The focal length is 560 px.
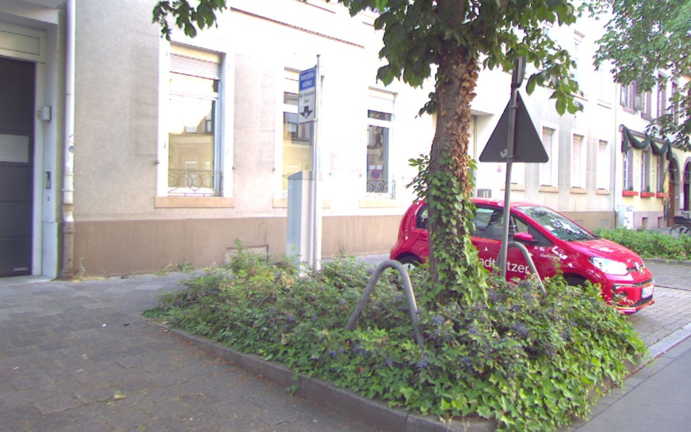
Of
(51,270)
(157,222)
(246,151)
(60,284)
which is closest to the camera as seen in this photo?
(60,284)

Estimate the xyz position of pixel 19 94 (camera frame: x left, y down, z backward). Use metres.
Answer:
(4.73, -1.69, -7.99)

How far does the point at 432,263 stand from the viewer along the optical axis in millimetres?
4662

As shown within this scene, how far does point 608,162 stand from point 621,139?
4.05 feet

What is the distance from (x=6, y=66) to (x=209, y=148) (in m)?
3.22

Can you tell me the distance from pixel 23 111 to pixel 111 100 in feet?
3.98

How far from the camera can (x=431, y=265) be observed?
4692mm

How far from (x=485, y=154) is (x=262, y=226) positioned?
17.3 feet

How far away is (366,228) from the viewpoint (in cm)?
1238

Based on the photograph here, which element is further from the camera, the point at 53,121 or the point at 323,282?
the point at 53,121

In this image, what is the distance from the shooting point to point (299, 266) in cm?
757

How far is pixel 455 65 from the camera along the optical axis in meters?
4.49

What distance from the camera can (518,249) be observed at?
726 cm

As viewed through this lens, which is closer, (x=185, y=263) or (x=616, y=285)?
(x=616, y=285)

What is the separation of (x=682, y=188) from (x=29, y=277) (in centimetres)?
3269

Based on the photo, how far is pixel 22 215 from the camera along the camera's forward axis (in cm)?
807

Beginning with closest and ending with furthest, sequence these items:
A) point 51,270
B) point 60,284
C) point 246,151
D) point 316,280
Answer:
point 316,280
point 60,284
point 51,270
point 246,151

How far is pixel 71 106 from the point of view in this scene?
7.83 m

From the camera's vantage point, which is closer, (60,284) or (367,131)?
(60,284)

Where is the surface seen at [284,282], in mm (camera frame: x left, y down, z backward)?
(717, 744, -6587)

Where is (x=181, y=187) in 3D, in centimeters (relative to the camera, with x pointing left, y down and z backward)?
(279, -48, -942)

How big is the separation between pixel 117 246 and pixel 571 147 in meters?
16.6

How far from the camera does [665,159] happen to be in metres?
28.6
